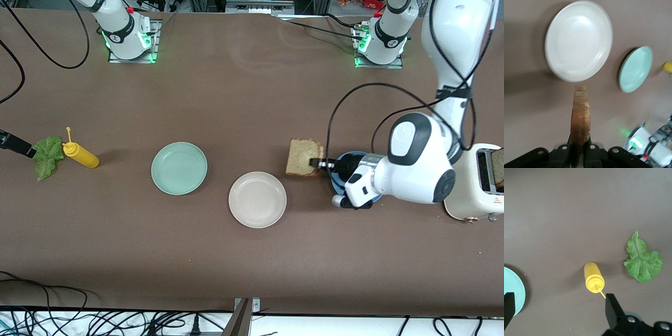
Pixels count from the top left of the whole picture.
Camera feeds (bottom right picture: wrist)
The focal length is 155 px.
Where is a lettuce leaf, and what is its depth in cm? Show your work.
Location: (642, 262)
Endpoints: (627, 246), (656, 275)
Size in the image = sqrt((656 - 627)^2 + (275 - 246)^2) = 41 px
Actual size: about 14.1 cm
Distance from the camera = focal length * actual size / size in the image = 155 * 14.1 / 41 = 53.3 cm
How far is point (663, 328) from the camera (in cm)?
9.3
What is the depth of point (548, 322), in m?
0.554
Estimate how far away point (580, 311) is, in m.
0.544
